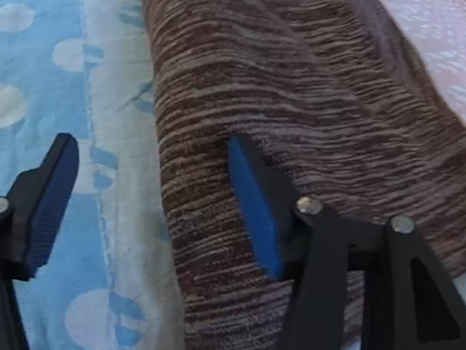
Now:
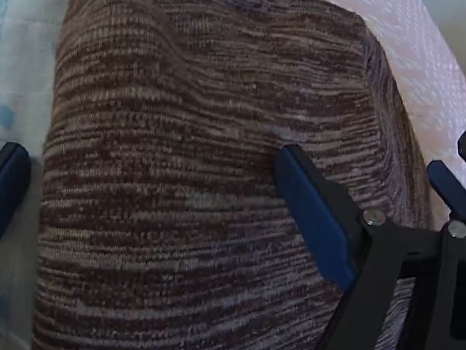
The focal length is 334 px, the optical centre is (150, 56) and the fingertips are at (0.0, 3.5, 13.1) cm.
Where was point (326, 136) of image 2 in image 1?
[320, 31]
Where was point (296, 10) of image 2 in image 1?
out of view
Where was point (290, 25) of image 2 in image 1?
out of view
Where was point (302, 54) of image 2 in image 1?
out of view
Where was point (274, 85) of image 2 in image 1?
[269, 10]
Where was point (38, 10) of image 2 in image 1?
out of view
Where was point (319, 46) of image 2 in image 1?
out of view
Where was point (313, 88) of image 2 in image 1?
[302, 6]
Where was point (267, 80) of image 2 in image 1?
[264, 8]
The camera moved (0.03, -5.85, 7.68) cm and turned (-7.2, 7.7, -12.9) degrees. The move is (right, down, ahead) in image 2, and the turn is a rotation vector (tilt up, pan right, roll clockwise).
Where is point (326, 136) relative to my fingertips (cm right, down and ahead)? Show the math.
In image 1: (320, 31)
Lens distortion: too large to triangulate
Depth by eye ≈ 12.5 cm
Right of the camera ≈ 7.5 cm
Down from the camera ≈ 3.4 cm
Offset = (right, down, depth) − fingertips = (7.5, 3.4, 12.5) − (0.0, 3.5, 13.1) = (7.5, -0.1, -0.6) cm
Between the fingers? no
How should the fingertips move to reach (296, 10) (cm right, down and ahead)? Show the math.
In image 1: out of view, so can't triangulate
Depth by eye ≈ 15.6 cm
Right of the camera ≈ 7.4 cm
Down from the camera ≈ -2.3 cm
Offset = (right, down, depth) − fingertips = (7.4, -2.3, 15.6) − (0.0, 3.5, 13.1) = (7.4, -5.8, 2.5) cm
Between the fingers? no
